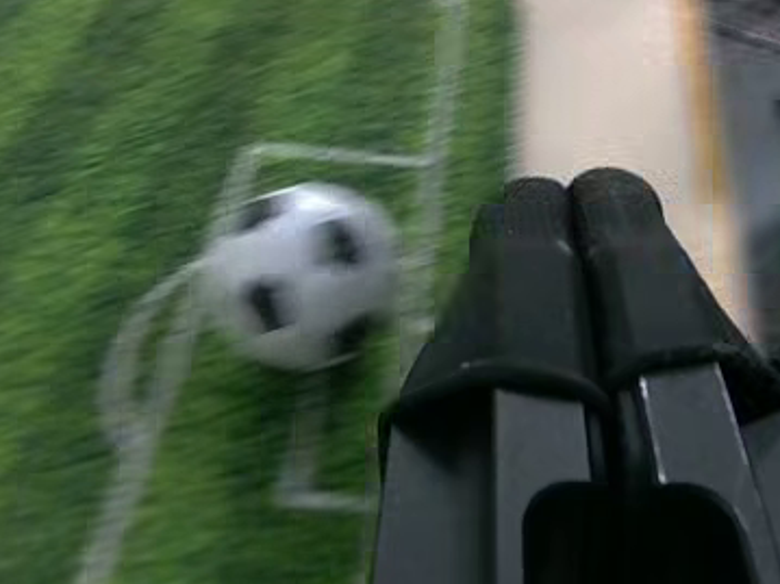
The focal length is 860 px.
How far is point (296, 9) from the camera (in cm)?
17.9
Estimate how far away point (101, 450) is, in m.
0.11
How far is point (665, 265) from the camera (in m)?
0.08
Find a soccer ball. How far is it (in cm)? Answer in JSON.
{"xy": [298, 272], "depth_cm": 10.8}
